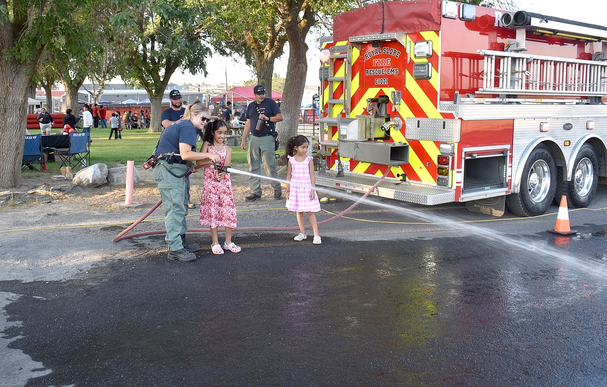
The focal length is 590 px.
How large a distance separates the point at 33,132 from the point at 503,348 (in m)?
31.2

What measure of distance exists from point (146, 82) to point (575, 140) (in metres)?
27.1

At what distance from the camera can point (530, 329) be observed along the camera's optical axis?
14.7ft

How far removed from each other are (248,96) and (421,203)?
3794 cm

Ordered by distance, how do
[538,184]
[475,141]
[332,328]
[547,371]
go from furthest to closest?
[538,184] → [475,141] → [332,328] → [547,371]

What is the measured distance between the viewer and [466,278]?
573 cm

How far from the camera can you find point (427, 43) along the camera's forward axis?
748cm

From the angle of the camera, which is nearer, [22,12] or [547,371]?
[547,371]

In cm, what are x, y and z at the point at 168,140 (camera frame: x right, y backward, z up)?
(-140, -614, 55)

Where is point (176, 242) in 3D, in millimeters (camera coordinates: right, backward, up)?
(-1333, -6223, -516)

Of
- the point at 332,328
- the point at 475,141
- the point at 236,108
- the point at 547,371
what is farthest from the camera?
the point at 236,108

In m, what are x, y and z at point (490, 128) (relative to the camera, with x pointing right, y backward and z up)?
(2.40, -7.65, 0.84)

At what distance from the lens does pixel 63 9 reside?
9.83 m

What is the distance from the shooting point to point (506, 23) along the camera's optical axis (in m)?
8.03

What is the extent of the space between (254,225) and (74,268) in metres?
2.60

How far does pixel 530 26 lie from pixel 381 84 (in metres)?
2.12

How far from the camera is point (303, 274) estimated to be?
5.82m

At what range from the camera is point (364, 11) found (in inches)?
329

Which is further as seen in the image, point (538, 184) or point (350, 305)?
point (538, 184)

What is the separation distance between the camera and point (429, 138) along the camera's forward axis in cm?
759

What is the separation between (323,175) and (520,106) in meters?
2.97

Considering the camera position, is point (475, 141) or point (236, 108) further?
point (236, 108)

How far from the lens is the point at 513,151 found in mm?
8078
